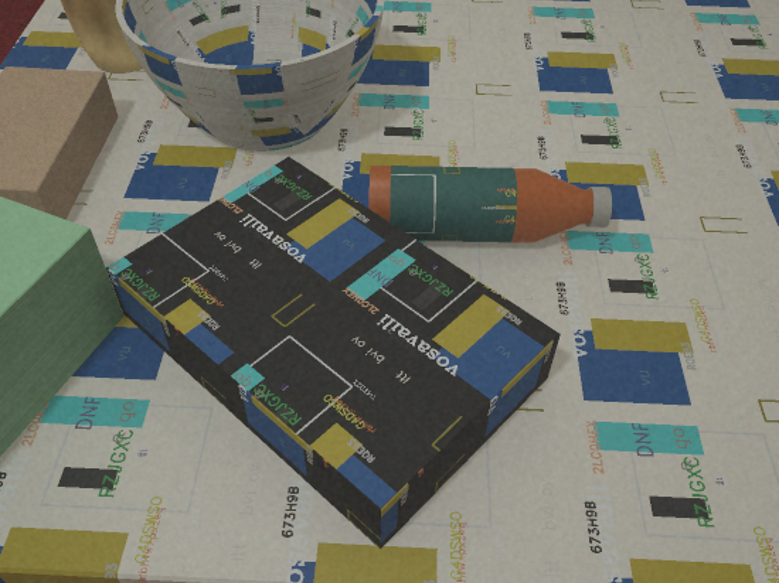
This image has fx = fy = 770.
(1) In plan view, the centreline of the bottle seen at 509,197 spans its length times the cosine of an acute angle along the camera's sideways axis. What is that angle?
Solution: 1 degree
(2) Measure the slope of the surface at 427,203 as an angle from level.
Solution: 47 degrees
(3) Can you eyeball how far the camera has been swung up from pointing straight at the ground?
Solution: 42 degrees
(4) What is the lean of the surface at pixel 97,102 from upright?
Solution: 1 degree
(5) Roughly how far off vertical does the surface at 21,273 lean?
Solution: 90 degrees
